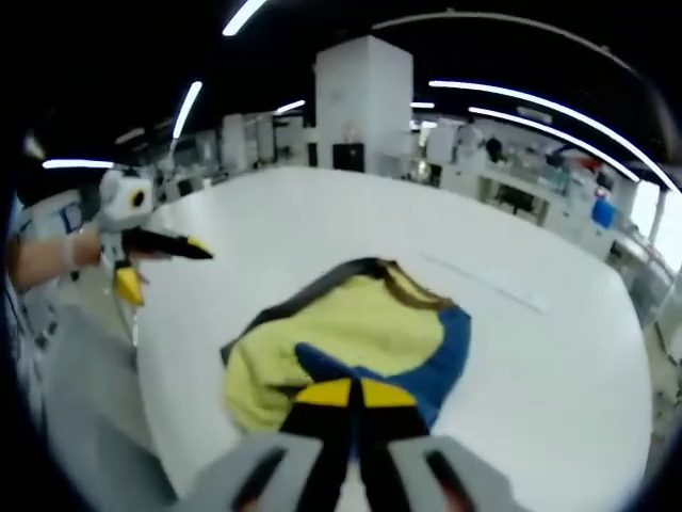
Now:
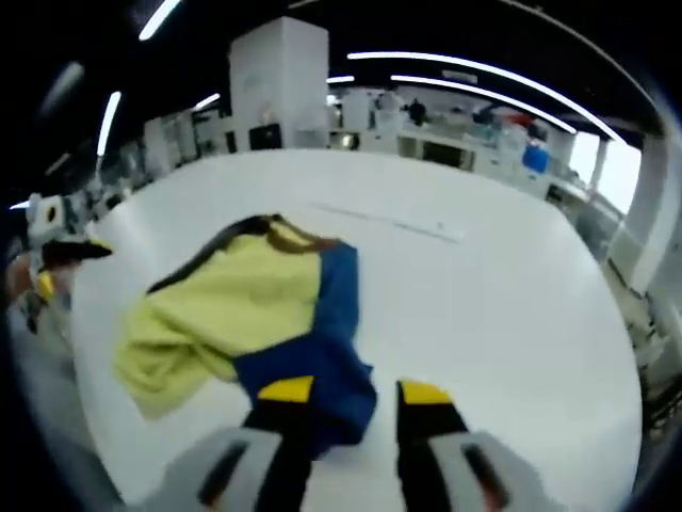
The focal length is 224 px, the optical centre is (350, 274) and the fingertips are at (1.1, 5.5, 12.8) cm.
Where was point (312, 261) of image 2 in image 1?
[430, 320]
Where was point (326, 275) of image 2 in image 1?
[445, 338]
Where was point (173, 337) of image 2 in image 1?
[296, 375]
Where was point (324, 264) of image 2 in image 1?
[441, 325]
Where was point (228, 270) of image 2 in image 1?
[349, 312]
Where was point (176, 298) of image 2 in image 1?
[297, 331]
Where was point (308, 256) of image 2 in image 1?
[424, 313]
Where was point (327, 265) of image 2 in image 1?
[444, 327]
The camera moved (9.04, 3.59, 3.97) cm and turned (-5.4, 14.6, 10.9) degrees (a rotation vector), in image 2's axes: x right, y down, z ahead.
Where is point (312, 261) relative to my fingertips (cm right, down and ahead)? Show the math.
Same point in image 1: (430, 320)
Lens distortion: too large to triangulate
Estimated depth ≈ 28.3 cm
Right of the camera = (x - centre x) * depth / focal length = (312 - 350) * 28.3 / 224 = -4.8 cm
Down from the camera = (y - centre y) * depth / focal length = (261 - 274) * 28.3 / 224 = -1.6 cm
From the fingertips = (right, down, depth) - fingertips = (-4.8, -1.6, 28.3) - (1.1, 5.5, 12.8) = (-5.9, -7.1, 15.5) cm
Between the fingers? no
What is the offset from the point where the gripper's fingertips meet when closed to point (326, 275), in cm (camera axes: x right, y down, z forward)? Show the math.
Same point in image 1: (445, 338)
Lens distortion: too large to triangulate
Estimated depth ≈ 25.4 cm
Right of the camera = (x - centre x) * depth / focal length = (326 - 350) * 25.4 / 224 = -2.7 cm
Down from the camera = (y - centre y) * depth / focal length = (275 - 274) * 25.4 / 224 = 0.1 cm
From the fingertips = (right, down, depth) - fingertips = (-2.7, 0.1, 25.4) - (1.1, 5.5, 12.8) = (-3.8, -5.4, 12.6) cm
Between the fingers? no
